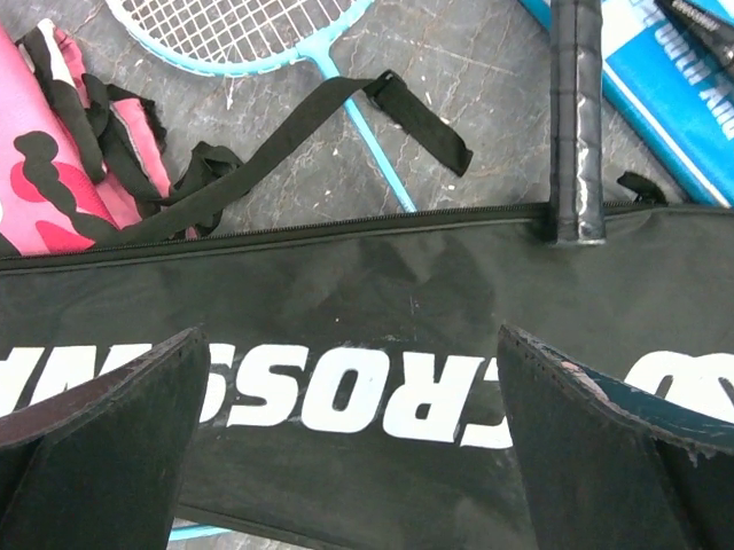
Query: Would the grey racket handle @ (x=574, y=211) sit on the right once the photo is rotated through 180 degrees?
A) yes
B) no
Result: B)
Query: If this photo were mirrored left to right, would the part of the blue cover @ (x=669, y=91) end up on the left half?
A) yes
B) no
Result: A)
Query: Suppose a hand presses on the camera-view right side of the grey racket handle and shoves it sideways; will the grey racket handle go toward the gripper or away from the gripper?
A) toward the gripper
B) away from the gripper
Result: A)
